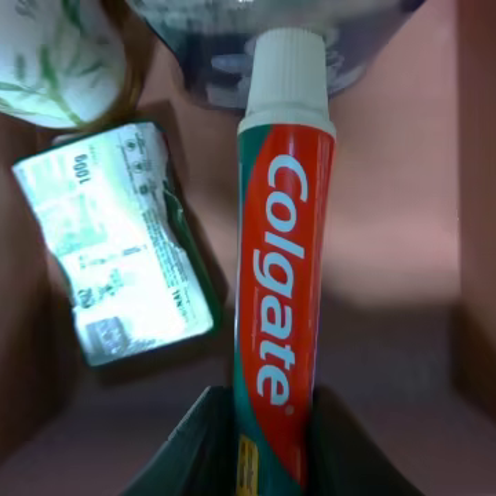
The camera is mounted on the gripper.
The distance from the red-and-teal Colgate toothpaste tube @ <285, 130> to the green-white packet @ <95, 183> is 11 cm.
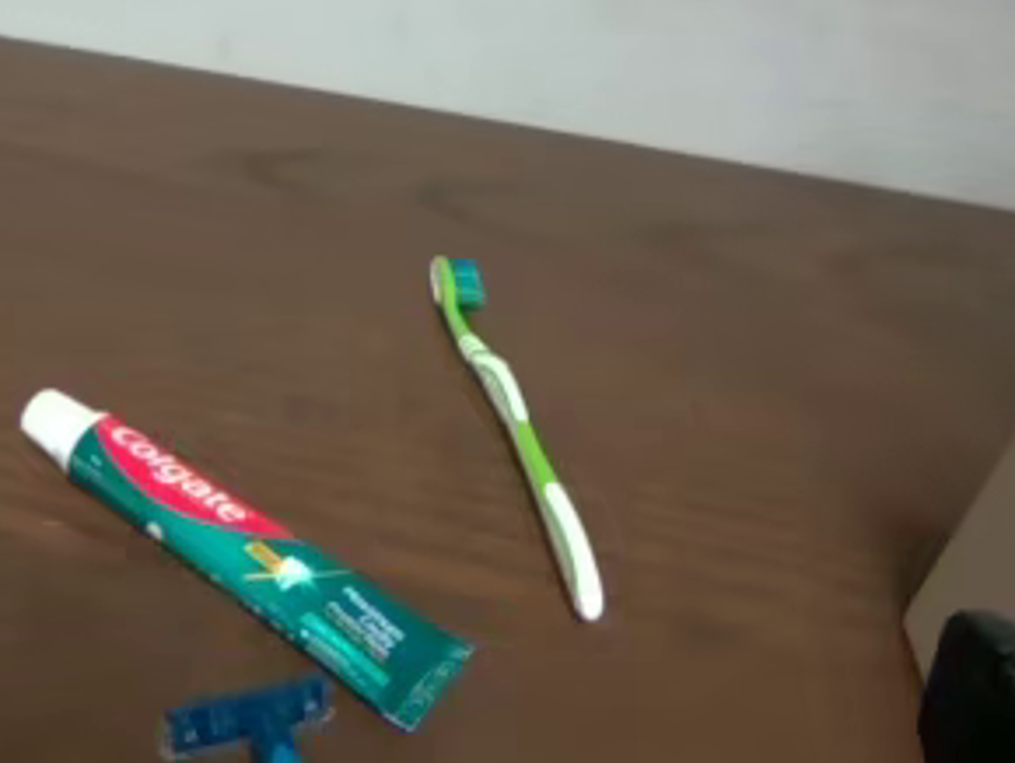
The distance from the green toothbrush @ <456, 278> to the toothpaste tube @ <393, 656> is 19 cm.
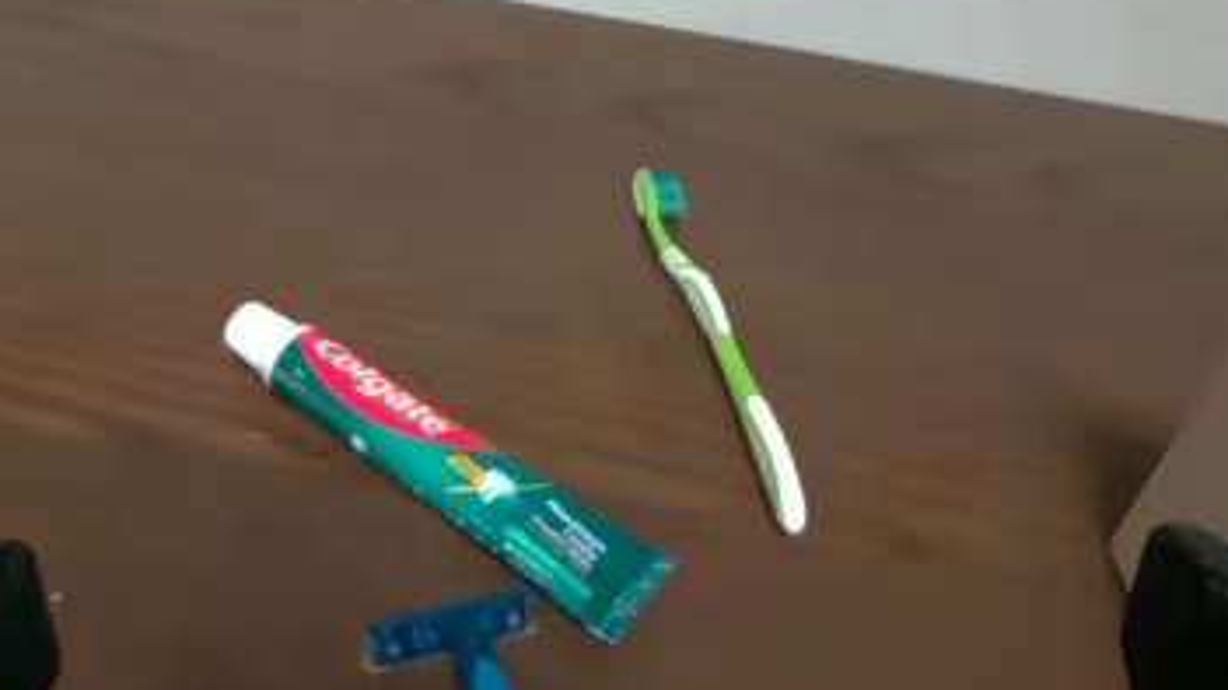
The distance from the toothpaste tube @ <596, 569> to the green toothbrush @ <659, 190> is 19 cm.
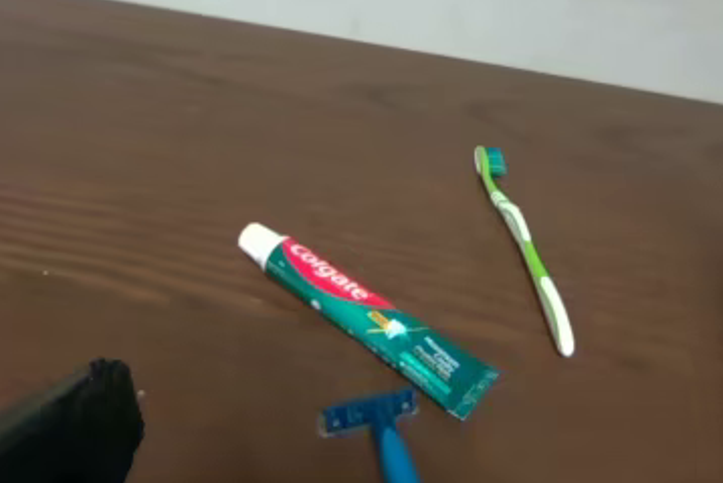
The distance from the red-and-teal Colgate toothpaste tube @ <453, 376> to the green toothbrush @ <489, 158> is 19 cm.
